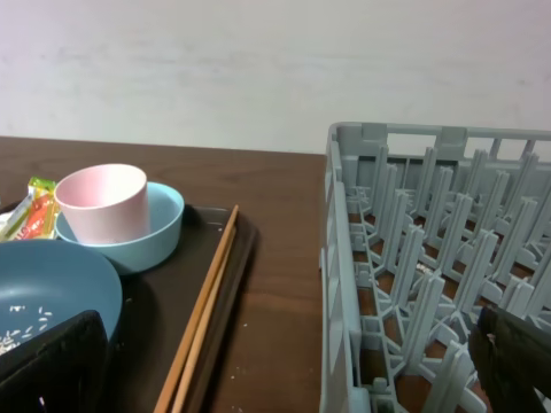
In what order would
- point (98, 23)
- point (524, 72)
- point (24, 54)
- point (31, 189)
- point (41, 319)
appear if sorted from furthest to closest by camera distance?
point (24, 54), point (98, 23), point (524, 72), point (31, 189), point (41, 319)

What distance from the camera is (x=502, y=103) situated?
0.543m

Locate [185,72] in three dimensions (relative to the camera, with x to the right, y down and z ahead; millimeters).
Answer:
(-140, -209, 581)

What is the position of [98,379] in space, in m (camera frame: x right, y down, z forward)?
(-0.044, 0.043, 0.093)

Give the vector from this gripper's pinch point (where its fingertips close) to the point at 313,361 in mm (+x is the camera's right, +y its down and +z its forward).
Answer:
(28, 83, 186)

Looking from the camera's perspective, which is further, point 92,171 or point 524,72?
point 524,72

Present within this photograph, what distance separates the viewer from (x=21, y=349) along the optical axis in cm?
7.3

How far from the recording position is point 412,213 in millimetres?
441

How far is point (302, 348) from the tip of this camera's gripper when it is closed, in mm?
211

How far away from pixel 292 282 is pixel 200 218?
0.146 m

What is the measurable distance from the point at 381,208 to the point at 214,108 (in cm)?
33.6

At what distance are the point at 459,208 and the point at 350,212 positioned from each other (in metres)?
0.144

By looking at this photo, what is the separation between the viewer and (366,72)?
547mm

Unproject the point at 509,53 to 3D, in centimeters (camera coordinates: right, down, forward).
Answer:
(32.7, -21.4, 50.9)

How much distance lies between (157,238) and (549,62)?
566mm

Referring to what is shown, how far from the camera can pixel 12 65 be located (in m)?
0.612

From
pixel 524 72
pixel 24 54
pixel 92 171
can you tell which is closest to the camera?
pixel 92 171

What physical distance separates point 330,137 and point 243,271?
0.175 meters

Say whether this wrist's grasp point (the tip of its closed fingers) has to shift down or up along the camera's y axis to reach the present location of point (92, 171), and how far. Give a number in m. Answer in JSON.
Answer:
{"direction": "up", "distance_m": 0.067}

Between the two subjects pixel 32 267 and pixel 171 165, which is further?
pixel 171 165

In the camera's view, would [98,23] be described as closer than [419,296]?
No

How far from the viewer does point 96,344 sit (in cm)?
9.2

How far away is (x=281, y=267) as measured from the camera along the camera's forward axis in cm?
37.3

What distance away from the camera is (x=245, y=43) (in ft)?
1.802

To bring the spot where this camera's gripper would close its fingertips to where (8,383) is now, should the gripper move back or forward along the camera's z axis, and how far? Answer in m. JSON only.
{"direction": "back", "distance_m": 0.031}

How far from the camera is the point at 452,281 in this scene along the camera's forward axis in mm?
346

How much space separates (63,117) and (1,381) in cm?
69.1
